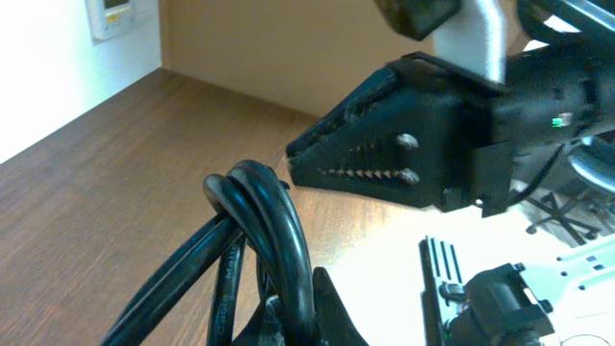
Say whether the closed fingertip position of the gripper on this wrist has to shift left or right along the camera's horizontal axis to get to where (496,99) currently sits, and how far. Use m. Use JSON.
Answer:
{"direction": "right", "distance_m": 0.085}

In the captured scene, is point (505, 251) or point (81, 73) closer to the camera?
point (81, 73)

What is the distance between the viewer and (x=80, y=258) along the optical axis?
0.427 meters

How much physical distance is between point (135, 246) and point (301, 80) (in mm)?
571

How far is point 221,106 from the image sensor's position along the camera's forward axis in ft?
2.655

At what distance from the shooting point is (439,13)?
13.2 cm

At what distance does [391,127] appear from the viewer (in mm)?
148

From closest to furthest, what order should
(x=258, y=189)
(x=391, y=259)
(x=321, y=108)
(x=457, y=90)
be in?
(x=258, y=189)
(x=457, y=90)
(x=391, y=259)
(x=321, y=108)

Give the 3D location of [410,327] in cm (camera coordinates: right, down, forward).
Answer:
(15.6, 23.3, 47.1)

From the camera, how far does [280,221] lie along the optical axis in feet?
0.254

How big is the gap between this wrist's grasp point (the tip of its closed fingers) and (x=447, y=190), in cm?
9.9

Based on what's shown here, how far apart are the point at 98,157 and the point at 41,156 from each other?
85mm

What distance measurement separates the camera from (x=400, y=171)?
0.522 feet

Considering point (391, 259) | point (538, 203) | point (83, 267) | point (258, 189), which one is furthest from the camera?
point (538, 203)

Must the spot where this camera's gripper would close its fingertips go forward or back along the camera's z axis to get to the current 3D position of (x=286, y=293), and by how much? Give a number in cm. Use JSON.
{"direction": "back", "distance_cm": 2.4}

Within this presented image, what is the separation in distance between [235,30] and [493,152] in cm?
79.1

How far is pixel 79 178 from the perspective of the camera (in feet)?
1.728

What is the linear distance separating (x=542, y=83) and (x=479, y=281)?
31.2 centimetres

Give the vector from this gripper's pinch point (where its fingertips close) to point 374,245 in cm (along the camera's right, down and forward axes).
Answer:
(12.3, 9.9, 48.1)

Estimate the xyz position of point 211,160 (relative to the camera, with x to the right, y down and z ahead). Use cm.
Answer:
(-19.9, -2.8, 64.4)

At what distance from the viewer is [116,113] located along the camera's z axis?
68.3cm

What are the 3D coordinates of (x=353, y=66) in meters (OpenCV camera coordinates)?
(0.113, -0.270, 0.787)

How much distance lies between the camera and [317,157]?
166 millimetres

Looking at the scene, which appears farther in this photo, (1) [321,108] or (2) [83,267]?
(1) [321,108]

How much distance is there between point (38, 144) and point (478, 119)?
706mm

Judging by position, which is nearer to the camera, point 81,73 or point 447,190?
point 447,190
